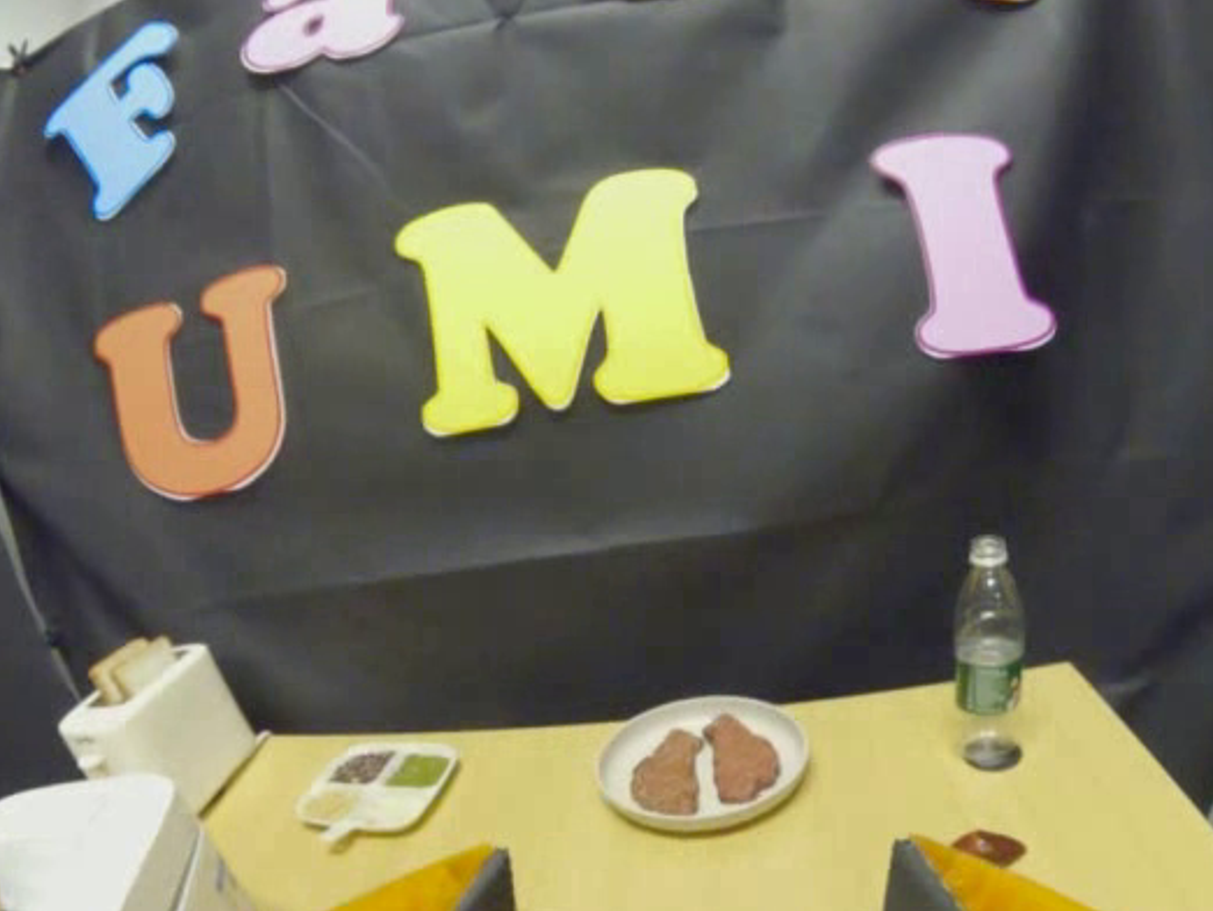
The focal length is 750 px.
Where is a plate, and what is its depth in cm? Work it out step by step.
Location: (688, 712)
Edge pixels: (598, 763), (807, 763)
Apparent size = 807 - 598 = 209 px
Actual size ≈ 19.7 cm
Depth = focal length × actual size / apparent size = 750 × 19.7 / 209 = 70.7 cm
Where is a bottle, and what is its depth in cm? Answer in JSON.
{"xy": [988, 619], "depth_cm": 56.7}
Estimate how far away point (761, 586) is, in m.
0.841
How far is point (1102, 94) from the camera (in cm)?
65.8
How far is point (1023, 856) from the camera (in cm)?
48.6
